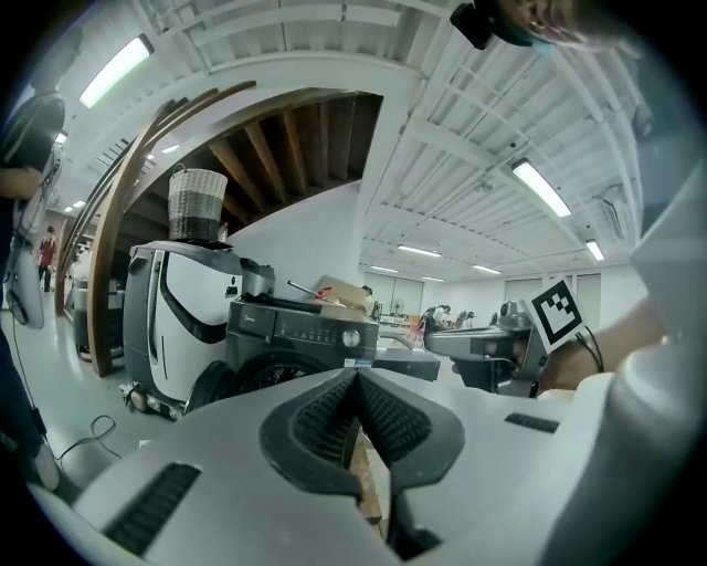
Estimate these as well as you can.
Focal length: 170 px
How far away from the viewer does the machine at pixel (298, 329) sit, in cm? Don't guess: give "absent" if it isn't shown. about 57.5 cm
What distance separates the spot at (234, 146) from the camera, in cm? about 91.6 cm
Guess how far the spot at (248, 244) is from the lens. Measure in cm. about 184.3 cm
